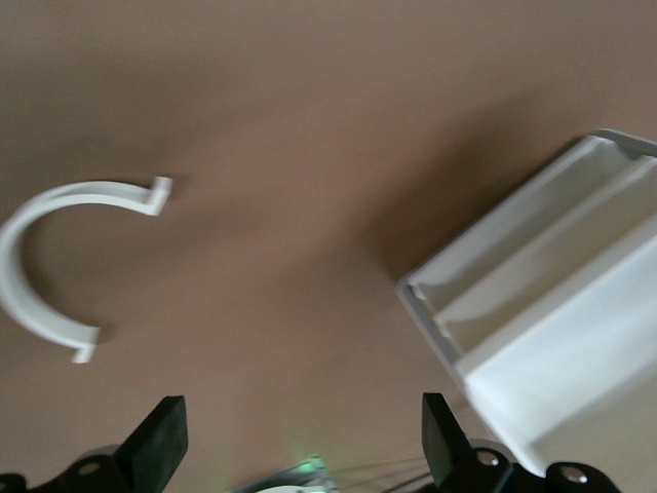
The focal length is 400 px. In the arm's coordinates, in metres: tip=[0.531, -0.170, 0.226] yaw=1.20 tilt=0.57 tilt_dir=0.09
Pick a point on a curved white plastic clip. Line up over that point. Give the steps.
Curved white plastic clip: pixel (18, 298)
Where the gripper would land: (245, 182)
Gap right in the picture ≈ -0.200 m
Gap up in the picture ≈ -0.069 m
Picture right, in the arm's axes = (cos(yaw), sin(yaw)) = (cos(1.20), sin(1.20)) = (0.362, 0.932)
Picture up, in the arm's axes = (-sin(yaw), cos(yaw)) = (-0.932, 0.362)
Move = gap right * picture right + gap up * picture up = -0.200 * (0.362, 0.932) + (-0.069) * (-0.932, 0.362) = (-0.008, -0.211) m
Goal = tip + move = (0.531, -0.170) + (-0.008, -0.211) = (0.523, -0.381) m
Distance to move = sqrt((-0.008)^2 + (-0.211)^2) = 0.211 m
Lined up to begin with (within 0.02 m)? 0.211 >= 0.02, so no
